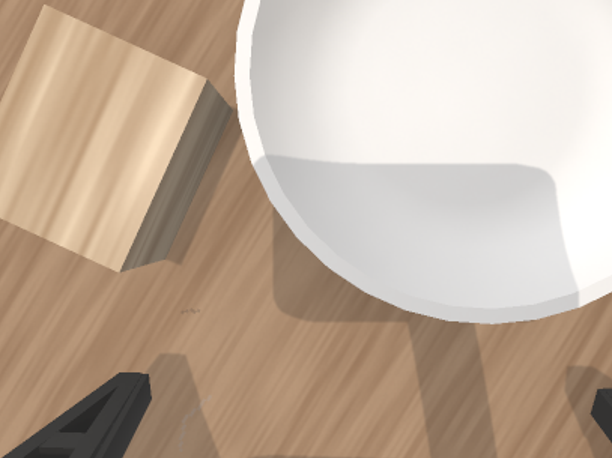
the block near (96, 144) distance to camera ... 8.3 cm.
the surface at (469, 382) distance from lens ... 10.8 cm.
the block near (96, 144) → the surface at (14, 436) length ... 7.7 cm.
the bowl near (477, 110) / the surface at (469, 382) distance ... 6.3 cm.
